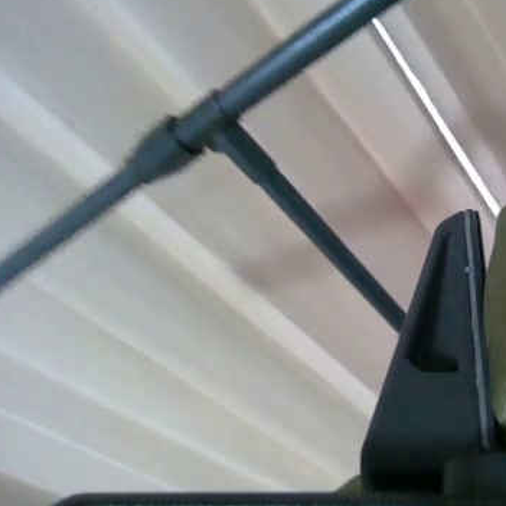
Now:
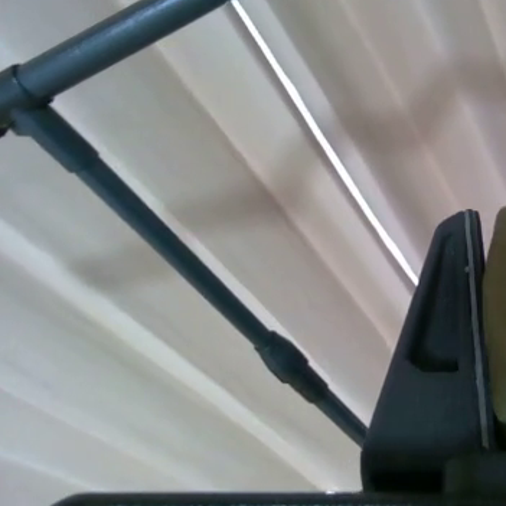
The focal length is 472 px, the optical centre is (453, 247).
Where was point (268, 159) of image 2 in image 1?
[400, 163]
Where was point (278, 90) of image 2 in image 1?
[411, 94]
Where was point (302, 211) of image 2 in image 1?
[431, 210]
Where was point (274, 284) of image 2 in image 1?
[405, 282]
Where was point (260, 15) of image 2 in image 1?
[394, 24]
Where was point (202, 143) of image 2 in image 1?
[343, 151]
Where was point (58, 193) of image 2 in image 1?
[225, 205]
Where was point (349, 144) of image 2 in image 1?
[477, 142]
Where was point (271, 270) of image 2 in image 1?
[402, 269]
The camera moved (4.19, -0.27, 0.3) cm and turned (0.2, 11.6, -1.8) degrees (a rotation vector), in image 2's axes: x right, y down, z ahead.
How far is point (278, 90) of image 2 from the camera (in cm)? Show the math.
Same point in image 1: (411, 94)
Lens distortion: small
Without the rotation = (411, 94) rotated by (-0.2, -11.6, 1.8) degrees = (317, 87)
Disparity in x = 317 - 278 = 39 px
Pixels from centre = 317 - 453 = -136 px
Depth = (focal length * move right - pixels from centre * move ahead) / disparity = (472 * 4.19 - (-136) * 0.3) / 39 = (1977.68 - (-40.8)) / 39 = 2018.48 / 39 = 51.8 cm
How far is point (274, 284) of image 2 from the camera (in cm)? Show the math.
Same point in image 1: (405, 282)
Lens distortion: small
Without the rotation = (405, 282) rotated by (-0.2, -11.6, 1.8) degrees = (304, 282)
Disparity in x = 304 - 274 = 30 px
Pixels from centre = 304 - 453 = -149 px
Depth = (focal length * move right - pixels from centre * move ahead) / disparity = (472 * 4.19 - (-149) * 0.3) / 30 = (1977.68 - (-44.7)) / 30 = 2022.38 / 30 = 67.4 cm
